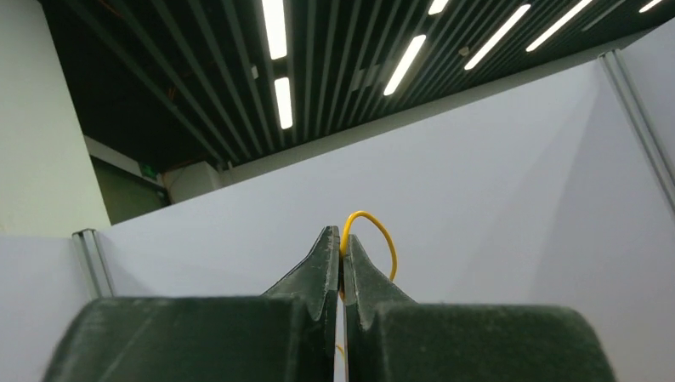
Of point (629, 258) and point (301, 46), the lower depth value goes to point (629, 258).
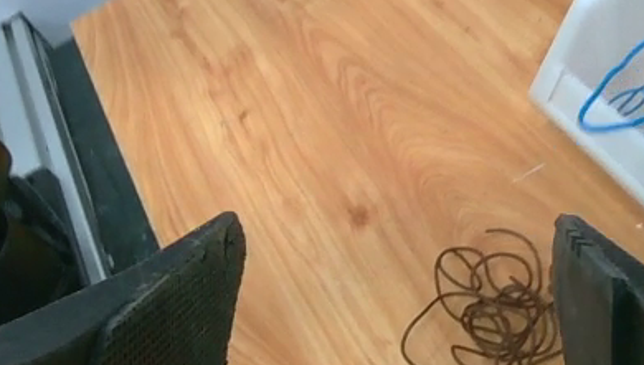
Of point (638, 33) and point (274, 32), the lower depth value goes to point (638, 33).
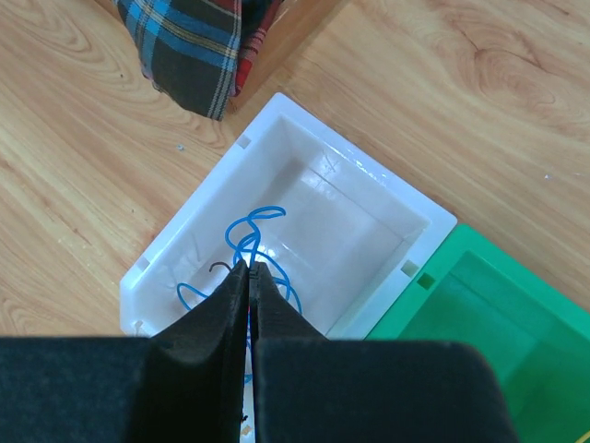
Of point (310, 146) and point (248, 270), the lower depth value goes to point (248, 270).
